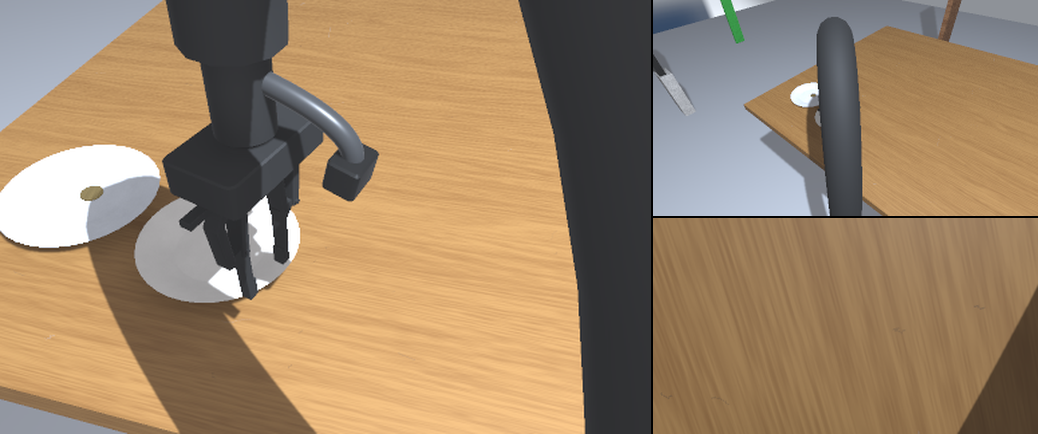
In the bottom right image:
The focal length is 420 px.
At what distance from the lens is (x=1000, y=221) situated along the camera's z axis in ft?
0.524

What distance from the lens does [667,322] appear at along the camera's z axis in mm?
178

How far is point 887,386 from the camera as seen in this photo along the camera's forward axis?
17.7 cm

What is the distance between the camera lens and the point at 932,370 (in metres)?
0.174

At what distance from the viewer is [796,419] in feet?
0.602

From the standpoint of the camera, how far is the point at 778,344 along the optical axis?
177 millimetres

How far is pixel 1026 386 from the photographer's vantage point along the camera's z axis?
173mm

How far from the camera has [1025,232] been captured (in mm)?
160
